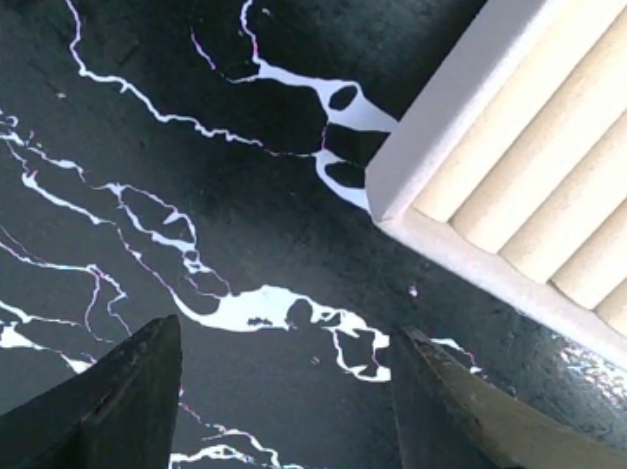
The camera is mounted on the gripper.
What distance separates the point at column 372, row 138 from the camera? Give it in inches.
The camera is 6.5 in from the point at column 372, row 138.
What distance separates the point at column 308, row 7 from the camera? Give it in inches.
The camera is 5.9 in from the point at column 308, row 7.
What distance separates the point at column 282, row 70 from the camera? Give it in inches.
The camera is 6.2 in from the point at column 282, row 70.
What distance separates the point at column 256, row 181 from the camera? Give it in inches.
The camera is 6.7 in from the point at column 256, row 181.
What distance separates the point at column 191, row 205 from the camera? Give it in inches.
The camera is 6.8 in from the point at column 191, row 205.
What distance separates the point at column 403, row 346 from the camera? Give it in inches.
The camera is 5.4 in from the point at column 403, row 346.
